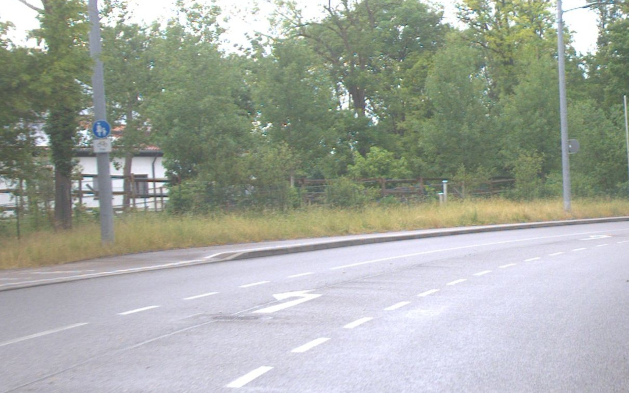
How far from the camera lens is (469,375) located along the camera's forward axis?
14.5 m

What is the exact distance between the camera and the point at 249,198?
5770 centimetres

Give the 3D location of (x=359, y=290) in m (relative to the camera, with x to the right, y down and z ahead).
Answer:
(0.65, 1.34, 25.56)

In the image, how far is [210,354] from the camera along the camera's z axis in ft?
52.7

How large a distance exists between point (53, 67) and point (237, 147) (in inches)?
859

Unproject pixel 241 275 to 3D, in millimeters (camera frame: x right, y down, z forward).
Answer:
(-1212, 1302, 29858)

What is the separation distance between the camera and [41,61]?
36.9m

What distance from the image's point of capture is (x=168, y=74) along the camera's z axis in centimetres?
5221

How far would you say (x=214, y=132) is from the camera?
5812cm

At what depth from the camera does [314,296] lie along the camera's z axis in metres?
24.1

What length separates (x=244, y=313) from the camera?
2118cm

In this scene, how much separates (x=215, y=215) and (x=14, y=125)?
1588cm

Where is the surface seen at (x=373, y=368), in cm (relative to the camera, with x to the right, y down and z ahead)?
(49, 144, 1500)

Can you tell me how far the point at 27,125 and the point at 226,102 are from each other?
21506 millimetres

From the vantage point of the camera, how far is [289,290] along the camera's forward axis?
83.6 ft

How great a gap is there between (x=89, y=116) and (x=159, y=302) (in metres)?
22.3

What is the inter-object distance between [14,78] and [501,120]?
45.1m

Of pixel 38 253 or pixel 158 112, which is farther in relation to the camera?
pixel 158 112

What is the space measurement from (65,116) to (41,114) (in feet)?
22.2
